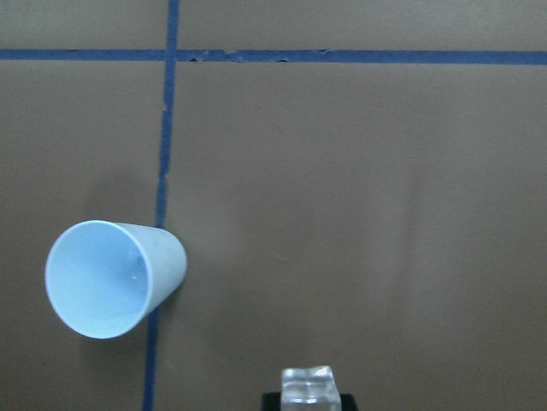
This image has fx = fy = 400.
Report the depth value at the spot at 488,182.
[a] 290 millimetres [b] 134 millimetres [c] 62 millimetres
a
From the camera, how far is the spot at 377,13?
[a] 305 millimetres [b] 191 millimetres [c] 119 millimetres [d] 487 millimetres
a
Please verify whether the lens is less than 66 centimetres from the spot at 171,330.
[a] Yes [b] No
a
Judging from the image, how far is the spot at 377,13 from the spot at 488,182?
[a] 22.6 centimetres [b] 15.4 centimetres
b
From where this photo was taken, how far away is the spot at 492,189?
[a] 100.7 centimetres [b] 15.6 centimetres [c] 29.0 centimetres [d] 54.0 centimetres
c
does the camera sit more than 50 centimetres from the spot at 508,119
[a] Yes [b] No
b
